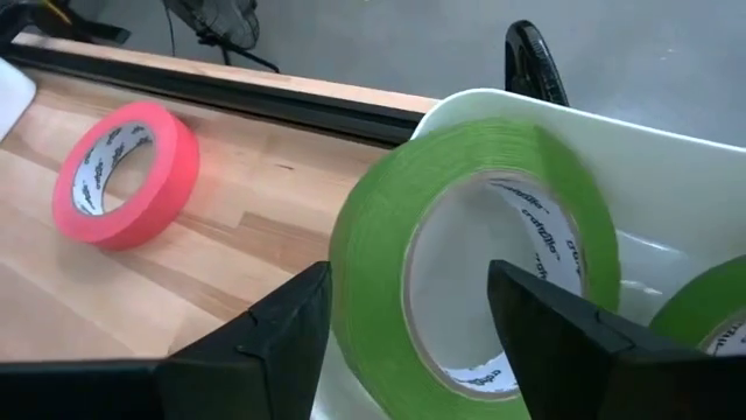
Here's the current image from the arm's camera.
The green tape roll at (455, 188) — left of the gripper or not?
No.

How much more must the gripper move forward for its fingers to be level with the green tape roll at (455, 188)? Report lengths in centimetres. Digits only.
2.8

